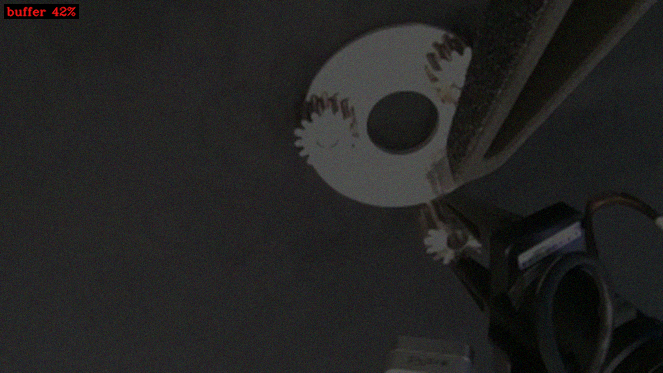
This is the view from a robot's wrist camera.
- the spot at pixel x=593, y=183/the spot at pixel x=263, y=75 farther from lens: spot at pixel x=593, y=183
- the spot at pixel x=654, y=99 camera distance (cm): 43
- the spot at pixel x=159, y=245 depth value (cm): 48
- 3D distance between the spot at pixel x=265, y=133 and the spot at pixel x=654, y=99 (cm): 27
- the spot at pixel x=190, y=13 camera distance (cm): 37
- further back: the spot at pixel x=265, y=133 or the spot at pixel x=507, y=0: spot at pixel x=265, y=133
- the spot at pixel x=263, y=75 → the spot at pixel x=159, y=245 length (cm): 17
